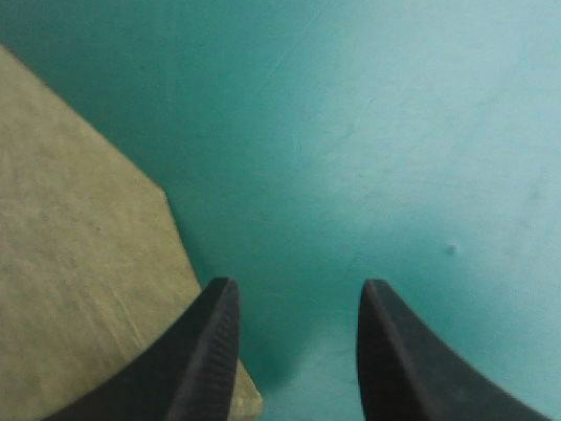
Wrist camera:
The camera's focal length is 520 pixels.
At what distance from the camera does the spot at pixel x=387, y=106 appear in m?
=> It's roughly 0.211 m from the lens.
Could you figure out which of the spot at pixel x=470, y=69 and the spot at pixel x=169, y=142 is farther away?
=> The spot at pixel x=169, y=142 is farther.
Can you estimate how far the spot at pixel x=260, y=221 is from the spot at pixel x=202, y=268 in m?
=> Close to 0.033 m.
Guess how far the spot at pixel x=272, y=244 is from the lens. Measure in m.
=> Approximately 0.221 m.
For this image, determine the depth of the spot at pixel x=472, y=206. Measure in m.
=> About 0.199 m.
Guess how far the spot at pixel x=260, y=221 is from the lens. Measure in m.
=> Looks like 0.223 m.
